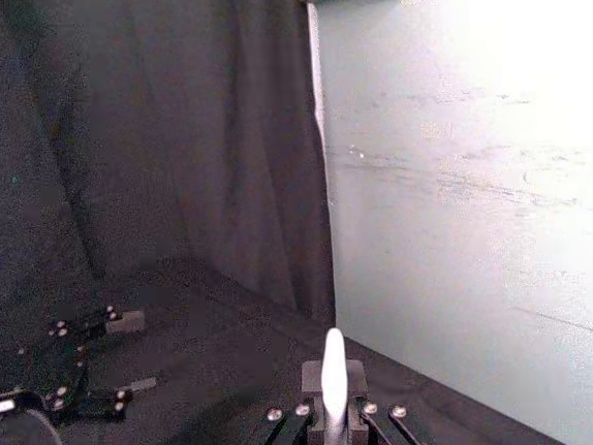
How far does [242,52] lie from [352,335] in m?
0.673

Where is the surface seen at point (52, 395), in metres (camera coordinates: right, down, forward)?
(-0.186, 0.132, 0.310)

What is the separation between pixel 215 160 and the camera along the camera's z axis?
2.713 ft

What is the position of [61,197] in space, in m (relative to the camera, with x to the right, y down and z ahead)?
(-0.408, -0.043, 0.709)

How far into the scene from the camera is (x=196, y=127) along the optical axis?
79.3 cm

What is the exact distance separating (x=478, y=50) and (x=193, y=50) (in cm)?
48.8

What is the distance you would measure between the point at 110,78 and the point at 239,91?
0.231 metres

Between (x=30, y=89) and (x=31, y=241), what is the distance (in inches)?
9.88

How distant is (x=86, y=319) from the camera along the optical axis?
1.238 feet

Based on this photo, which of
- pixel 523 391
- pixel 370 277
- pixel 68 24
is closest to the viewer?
pixel 68 24

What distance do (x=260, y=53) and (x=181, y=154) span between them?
0.251m

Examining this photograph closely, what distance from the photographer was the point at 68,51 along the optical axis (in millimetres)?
662

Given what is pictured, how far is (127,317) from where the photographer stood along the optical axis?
0.388m

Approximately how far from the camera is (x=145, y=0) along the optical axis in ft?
2.276

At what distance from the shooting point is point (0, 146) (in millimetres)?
638

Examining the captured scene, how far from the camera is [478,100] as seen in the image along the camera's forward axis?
61.8 centimetres

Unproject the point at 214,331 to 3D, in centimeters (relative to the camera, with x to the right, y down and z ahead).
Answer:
(-11.5, 15.4, 57.5)

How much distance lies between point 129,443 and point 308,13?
0.760m

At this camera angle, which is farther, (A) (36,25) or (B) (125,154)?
(B) (125,154)

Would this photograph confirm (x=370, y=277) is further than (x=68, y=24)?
Yes

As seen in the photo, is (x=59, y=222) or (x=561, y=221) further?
(x=59, y=222)

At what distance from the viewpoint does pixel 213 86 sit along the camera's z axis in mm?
780

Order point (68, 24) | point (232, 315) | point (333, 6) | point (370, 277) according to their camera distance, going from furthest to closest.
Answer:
point (370, 277)
point (333, 6)
point (68, 24)
point (232, 315)
